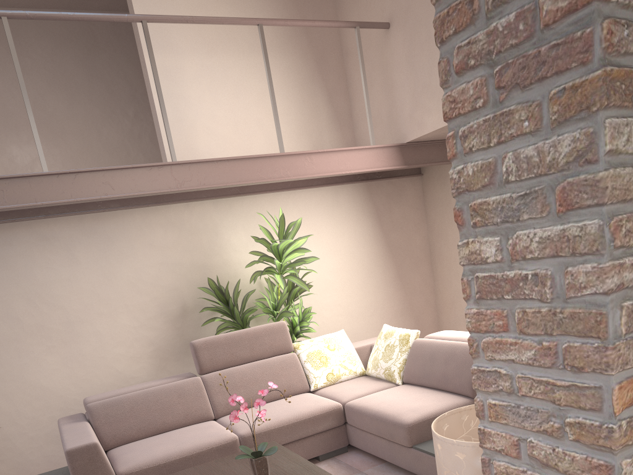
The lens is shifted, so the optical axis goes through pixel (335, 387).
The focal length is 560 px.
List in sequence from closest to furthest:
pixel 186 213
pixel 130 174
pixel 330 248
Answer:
1. pixel 130 174
2. pixel 186 213
3. pixel 330 248

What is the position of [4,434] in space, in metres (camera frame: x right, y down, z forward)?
(-2.63, 0.37, 4.45)

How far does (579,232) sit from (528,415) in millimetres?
416

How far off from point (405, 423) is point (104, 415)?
203 cm

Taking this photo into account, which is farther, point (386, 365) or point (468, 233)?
point (386, 365)

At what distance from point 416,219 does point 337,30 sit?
1.95 m

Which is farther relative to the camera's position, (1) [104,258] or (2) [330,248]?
(2) [330,248]

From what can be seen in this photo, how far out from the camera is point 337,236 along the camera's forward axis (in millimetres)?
5594

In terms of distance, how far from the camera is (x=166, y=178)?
4.10m

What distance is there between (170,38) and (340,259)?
237 cm

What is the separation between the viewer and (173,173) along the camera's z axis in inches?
162

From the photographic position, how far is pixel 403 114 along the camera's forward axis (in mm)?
4912

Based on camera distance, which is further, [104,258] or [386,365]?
[104,258]

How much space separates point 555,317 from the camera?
1122mm

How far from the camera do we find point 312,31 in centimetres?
529

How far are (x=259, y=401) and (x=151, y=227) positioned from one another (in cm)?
276

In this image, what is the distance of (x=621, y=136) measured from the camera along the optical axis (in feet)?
3.16

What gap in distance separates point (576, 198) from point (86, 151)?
6328mm

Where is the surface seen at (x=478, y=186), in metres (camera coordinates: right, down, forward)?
(0.31, -0.44, 1.21)

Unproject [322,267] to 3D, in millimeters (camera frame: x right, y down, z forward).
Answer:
(-130, -1188, 5561)

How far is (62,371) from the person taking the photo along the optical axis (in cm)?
459

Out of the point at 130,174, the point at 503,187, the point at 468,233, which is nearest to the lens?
the point at 503,187

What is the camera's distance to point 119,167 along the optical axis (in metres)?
3.92
